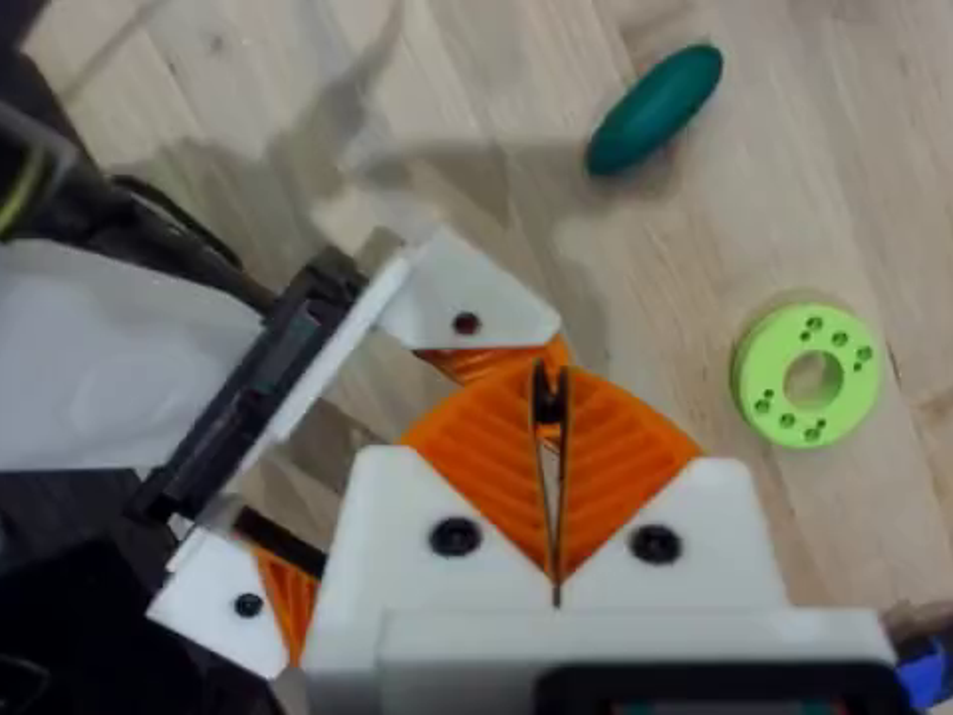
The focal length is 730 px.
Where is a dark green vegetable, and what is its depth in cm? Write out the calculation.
Pixel: (652, 108)
Edges: (590, 175), (716, 48)
Size in pixels = √((716 - 590)² + (175 - 48)²) = 179 px
Actual size ≈ 9.2 cm
Distance = focal length · actual size / size in pixels = 730 · 9.2 / 179 = 37.5 cm
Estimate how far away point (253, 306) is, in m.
0.23
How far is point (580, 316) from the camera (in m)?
0.43
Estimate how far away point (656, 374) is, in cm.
44.5
